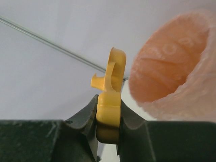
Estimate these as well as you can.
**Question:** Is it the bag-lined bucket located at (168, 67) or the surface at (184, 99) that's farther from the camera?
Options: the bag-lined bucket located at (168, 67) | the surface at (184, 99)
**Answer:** the bag-lined bucket located at (168, 67)

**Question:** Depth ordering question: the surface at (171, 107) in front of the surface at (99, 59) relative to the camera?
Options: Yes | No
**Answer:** Yes

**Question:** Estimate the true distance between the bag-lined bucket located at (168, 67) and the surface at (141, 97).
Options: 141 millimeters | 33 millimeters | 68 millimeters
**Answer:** 141 millimeters

